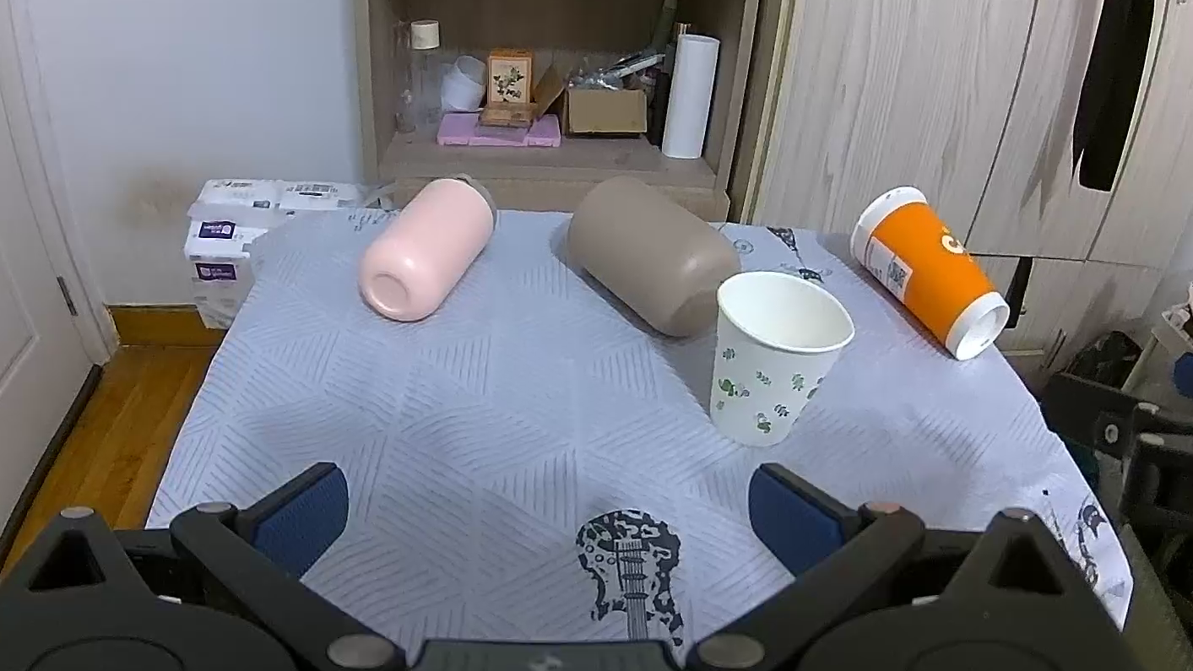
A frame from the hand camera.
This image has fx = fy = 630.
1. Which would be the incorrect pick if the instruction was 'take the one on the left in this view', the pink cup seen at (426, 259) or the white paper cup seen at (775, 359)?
the white paper cup
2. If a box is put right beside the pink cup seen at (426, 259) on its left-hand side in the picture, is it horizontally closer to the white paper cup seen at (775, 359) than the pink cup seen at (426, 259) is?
no
